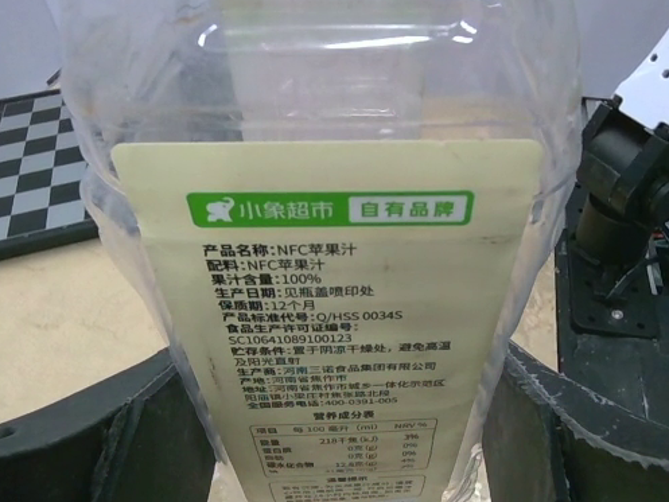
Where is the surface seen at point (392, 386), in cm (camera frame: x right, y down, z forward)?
(1.1, 2.5, 9.8)

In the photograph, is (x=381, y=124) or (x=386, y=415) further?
(x=386, y=415)

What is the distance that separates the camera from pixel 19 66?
78.1 centimetres

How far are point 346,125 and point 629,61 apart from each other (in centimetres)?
70.8

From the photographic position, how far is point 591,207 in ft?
1.445

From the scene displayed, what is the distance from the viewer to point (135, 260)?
0.258 feet

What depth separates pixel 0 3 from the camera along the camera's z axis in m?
0.738

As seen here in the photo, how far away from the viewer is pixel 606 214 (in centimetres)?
42.6

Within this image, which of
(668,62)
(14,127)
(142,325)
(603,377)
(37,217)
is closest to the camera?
(668,62)

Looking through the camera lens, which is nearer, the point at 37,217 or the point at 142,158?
the point at 142,158

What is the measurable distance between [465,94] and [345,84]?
16 millimetres

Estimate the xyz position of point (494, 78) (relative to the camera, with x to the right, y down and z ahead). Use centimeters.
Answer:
(2.1, -2.3, 6.8)

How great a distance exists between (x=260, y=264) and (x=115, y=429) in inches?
1.37

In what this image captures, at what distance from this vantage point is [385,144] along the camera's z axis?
2.62 inches

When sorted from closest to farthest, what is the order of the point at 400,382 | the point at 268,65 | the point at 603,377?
the point at 268,65 < the point at 400,382 < the point at 603,377

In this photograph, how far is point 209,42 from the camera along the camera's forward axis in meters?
0.068

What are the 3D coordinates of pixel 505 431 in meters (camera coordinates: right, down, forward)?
(0.036, 0.038, 0.109)

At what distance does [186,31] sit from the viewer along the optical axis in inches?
2.70

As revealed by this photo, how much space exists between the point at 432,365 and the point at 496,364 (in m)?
0.014

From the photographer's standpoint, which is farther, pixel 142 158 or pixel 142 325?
pixel 142 325

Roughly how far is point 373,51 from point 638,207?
1.291 feet

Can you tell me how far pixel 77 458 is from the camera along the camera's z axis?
73mm
